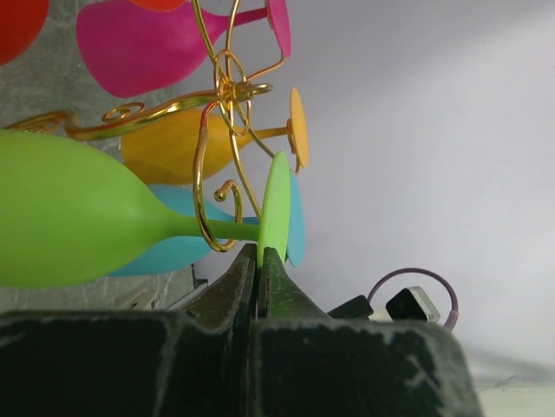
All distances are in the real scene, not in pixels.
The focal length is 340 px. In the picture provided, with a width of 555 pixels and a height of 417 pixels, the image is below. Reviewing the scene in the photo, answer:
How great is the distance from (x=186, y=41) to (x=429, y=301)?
344mm

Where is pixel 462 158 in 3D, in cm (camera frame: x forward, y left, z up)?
(70.3, -38.8, 10.9)

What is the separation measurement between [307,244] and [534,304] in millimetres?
513

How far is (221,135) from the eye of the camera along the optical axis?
322 mm

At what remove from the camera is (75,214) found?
13.8 cm

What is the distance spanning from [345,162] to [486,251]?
362 mm

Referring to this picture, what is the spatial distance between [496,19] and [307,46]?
1.209ft

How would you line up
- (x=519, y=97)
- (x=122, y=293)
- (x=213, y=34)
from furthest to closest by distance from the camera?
(x=519, y=97), (x=122, y=293), (x=213, y=34)

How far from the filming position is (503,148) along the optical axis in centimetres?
68.6

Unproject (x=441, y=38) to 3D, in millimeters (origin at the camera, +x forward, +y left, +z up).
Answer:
(674, -332, 345)

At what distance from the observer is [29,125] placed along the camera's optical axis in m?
0.291

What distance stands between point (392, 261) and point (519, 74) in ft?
1.480

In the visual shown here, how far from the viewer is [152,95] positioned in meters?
0.677

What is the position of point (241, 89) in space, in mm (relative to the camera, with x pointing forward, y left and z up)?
(224, 23, 80)

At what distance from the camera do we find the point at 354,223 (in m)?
0.766

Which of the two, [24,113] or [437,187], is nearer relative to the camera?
[24,113]

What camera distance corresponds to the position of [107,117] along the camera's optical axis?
0.257 meters

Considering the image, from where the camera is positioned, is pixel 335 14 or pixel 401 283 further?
pixel 401 283

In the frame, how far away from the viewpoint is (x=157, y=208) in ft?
0.527

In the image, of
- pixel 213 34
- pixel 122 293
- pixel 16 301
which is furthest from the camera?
pixel 122 293

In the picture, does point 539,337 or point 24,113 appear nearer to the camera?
point 24,113

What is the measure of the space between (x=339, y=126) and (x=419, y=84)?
18.0 cm

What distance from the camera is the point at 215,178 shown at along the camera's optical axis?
2.659ft
